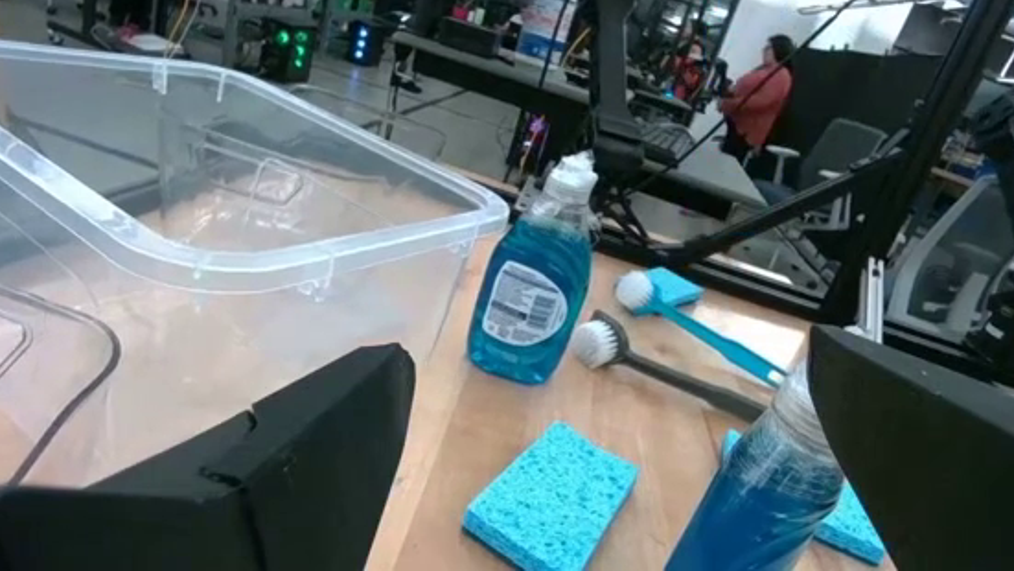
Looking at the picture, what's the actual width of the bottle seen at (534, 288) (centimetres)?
7 centimetres

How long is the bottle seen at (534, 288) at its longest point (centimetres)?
17 centimetres

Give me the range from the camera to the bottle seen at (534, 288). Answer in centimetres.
41 centimetres

